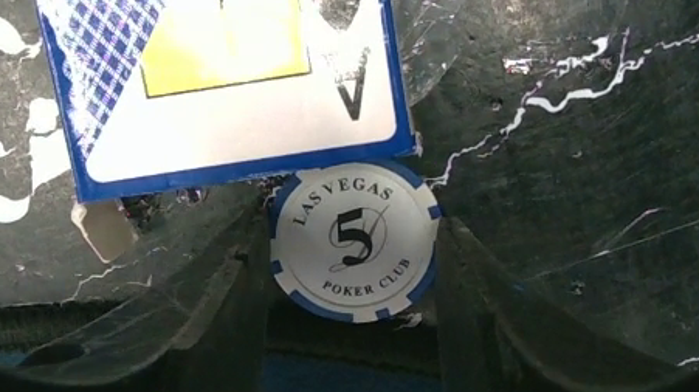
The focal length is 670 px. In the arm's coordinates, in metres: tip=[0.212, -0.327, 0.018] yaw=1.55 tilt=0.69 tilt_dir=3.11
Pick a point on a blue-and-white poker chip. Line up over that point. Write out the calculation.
Blue-and-white poker chip: pixel (354, 211)
Going straight down, the gripper lands at: (352, 228)
Error right in the picture ≈ 0.001 m
Error up in the picture ≈ 0.006 m
Picture right, in the arm's axes = (cos(yaw), sin(yaw)) = (cos(1.55), sin(1.55)) = (0.021, 1.000)
Picture up, in the arm's axes = (-sin(yaw), cos(yaw)) = (-1.000, 0.021)
Move = error right × picture right + error up × picture up = 0.001 × (0.021, 1.000) + 0.006 × (-1.000, 0.021) = (-0.006, 0.001) m
New position = tip + move = (0.212, -0.327) + (-0.006, 0.001) = (0.206, -0.326) m
Length of the move = √((-0.006)² + 0.001²) = 0.006 m
Lined up to begin with (within 0.02 m)? 0.006 < 0.02, so yes
